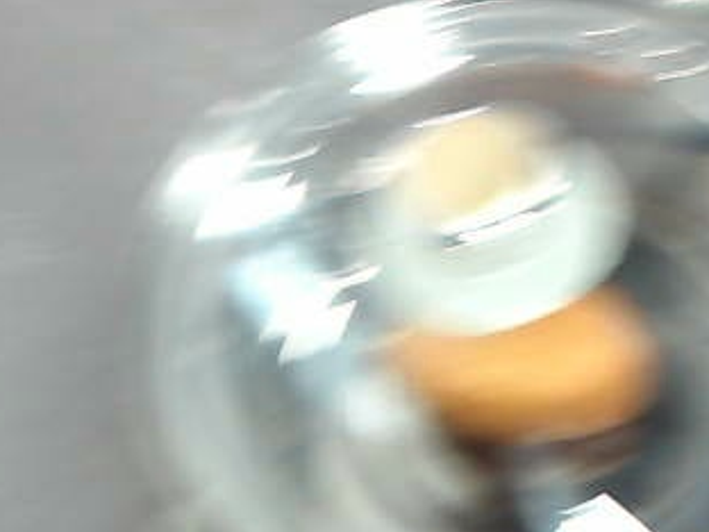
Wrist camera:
Input: Estimate the camera's range to the orange-brown potato seen at 528,371. A rough figure will do.
Output: From where the picture was taken, the orange-brown potato seen at 528,371 is about 0.35 m away.
Input: Estimate the camera's range to point 455,449. A rough figure will do.
Output: From where the picture was taken, point 455,449 is about 0.41 m away.
Input: Estimate the camera's range to point 1,139. A rough figure will do.
Output: From where the picture was taken, point 1,139 is about 0.63 m away.
Input: Estimate the camera's range to point 212,248. A rough figure will do.
Output: From where the picture was taken, point 212,248 is about 0.37 m away.
Input: Estimate the camera's range to point 14,194. A rough figure will do.
Output: From where the picture was taken, point 14,194 is about 0.60 m away.
Input: Estimate the camera's range to point 448,155. A rough figure will do.
Output: From where the picture was taken, point 448,155 is about 0.29 m away.
Input: Guess how far point 69,387 is from the lens. A rough figure will do.
Output: Point 69,387 sits 0.52 m from the camera.
